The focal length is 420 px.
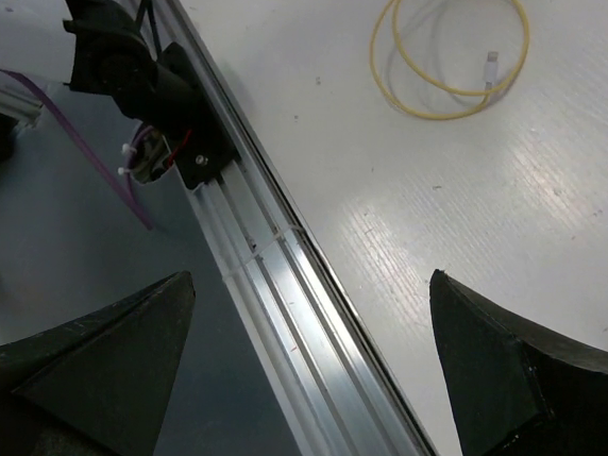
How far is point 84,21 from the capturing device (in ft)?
1.15

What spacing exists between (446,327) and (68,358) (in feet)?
0.32

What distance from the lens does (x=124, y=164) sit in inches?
20.80

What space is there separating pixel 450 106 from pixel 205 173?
253mm

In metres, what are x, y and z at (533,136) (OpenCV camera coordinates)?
(0.164, -0.066, 0.291)

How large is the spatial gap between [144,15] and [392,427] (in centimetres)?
52.9

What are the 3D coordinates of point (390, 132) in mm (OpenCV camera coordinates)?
(74, -81, 351)

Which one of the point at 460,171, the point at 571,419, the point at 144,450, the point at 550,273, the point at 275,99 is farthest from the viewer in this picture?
the point at 275,99

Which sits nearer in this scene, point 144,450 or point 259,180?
point 144,450

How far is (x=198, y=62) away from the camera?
1.633 ft

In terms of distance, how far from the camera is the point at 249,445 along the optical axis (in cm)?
36.2

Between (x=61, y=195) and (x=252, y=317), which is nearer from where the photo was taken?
(x=252, y=317)

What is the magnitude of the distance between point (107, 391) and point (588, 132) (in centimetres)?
31.3

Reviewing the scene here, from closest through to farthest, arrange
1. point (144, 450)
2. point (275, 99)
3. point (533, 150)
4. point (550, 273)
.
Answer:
point (144, 450)
point (550, 273)
point (533, 150)
point (275, 99)

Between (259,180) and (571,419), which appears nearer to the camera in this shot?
(571,419)

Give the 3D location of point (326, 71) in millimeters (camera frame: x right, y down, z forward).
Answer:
(22, -150, 400)

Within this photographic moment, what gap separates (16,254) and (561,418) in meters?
0.74

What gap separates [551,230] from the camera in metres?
0.27

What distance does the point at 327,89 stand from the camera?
1.297 feet

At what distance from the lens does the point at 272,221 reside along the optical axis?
400 millimetres

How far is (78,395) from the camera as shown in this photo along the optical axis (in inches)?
3.28

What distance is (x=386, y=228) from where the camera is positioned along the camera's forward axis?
1.104 feet

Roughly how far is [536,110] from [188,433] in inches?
16.12
